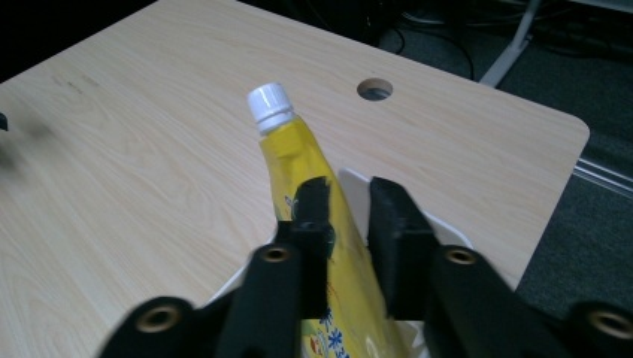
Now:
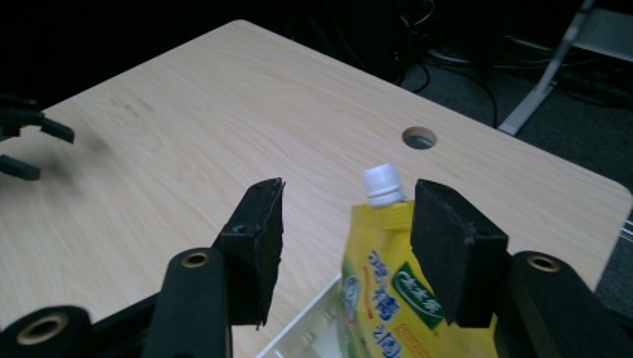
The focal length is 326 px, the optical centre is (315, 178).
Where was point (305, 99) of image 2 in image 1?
[257, 60]
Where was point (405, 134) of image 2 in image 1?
[361, 87]
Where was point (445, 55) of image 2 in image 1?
[419, 17]
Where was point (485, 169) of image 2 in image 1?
[442, 114]
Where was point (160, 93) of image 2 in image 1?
[105, 67]
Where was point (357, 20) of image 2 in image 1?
out of view
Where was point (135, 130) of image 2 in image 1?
[79, 107]
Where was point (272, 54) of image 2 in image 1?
[223, 18]
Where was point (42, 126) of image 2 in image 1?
out of view
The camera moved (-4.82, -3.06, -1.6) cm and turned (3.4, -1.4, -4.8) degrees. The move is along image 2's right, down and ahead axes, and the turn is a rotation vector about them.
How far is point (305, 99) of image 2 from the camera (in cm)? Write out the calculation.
In image 1: (257, 60)
Lens distortion: small
Without the rotation = (257, 60) rotated by (-3.4, 1.4, 4.8) degrees = (275, 78)
Shift in x = 275 - 305 = -30 px
Pixels from centre = 275 - 315 = -40 px
Depth = (focal length * move right - pixels from centre * move ahead) / shift = (326 * (-4.82) - (-40) * (-1.6)) / (-30) = (-1571.32 - 64) / (-30) = -1635.32 / (-30) = 54.5 cm
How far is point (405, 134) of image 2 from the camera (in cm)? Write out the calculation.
In image 1: (361, 87)
Lens distortion: small
Without the rotation = (361, 87) rotated by (-3.4, 1.4, 4.8) degrees = (375, 112)
Shift in x = 375 - 405 = -30 px
Pixels from centre = 375 - 315 = 60 px
Depth = (focal length * move right - pixels from centre * move ahead) / shift = (326 * (-4.82) - 60 * (-1.6)) / (-30) = (-1571.32 - (-96)) / (-30) = -1475.32 / (-30) = 49.2 cm
